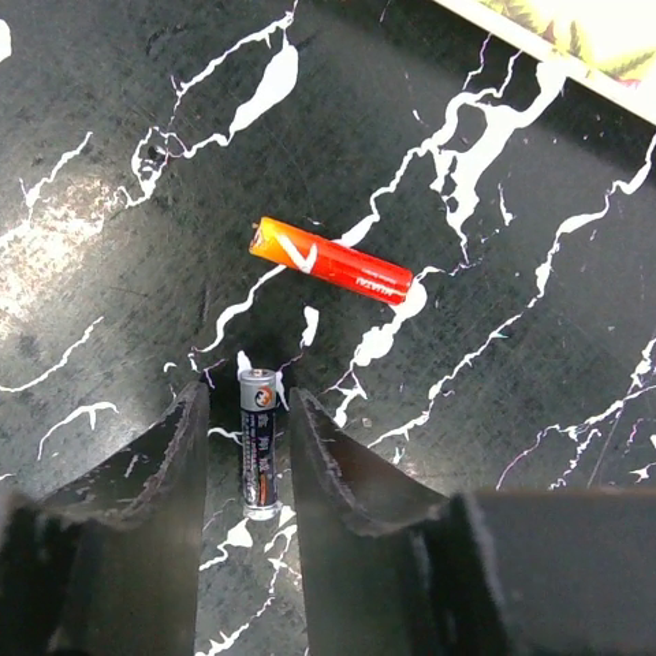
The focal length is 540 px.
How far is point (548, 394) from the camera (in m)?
0.159
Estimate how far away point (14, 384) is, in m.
0.150
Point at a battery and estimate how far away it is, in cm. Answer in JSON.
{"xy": [257, 381], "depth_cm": 14.5}
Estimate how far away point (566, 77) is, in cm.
14.3
